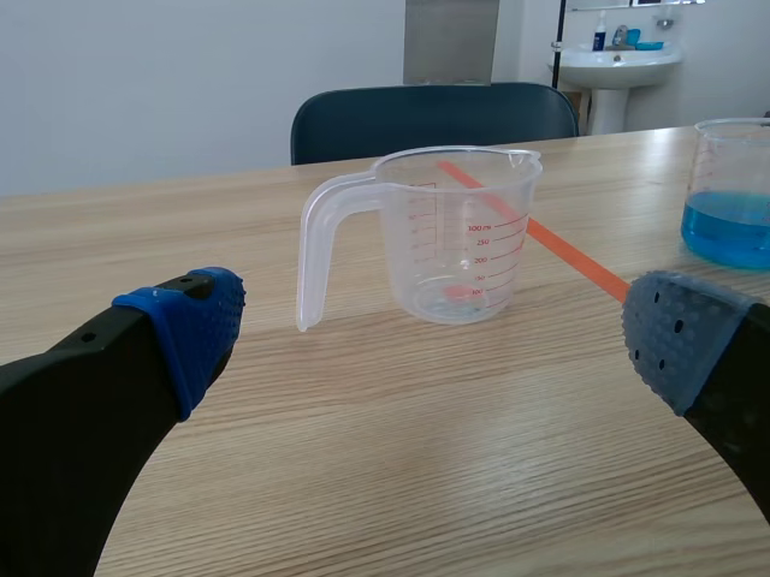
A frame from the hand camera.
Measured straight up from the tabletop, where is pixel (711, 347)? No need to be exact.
Roughly 105 mm.
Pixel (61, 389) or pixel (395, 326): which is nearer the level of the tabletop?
Pixel (395, 326).
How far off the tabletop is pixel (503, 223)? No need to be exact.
Roughly 66 mm.
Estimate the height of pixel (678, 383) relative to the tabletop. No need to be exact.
Roughly 93 mm.
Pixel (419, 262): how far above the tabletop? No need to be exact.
Roughly 44 mm.
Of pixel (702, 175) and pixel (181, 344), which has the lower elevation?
Pixel (702, 175).
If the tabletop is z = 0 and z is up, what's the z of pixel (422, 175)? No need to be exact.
Roughly 72 mm.
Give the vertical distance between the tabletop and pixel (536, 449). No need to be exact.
Roughly 0 mm.
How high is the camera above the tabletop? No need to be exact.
Roughly 158 mm.
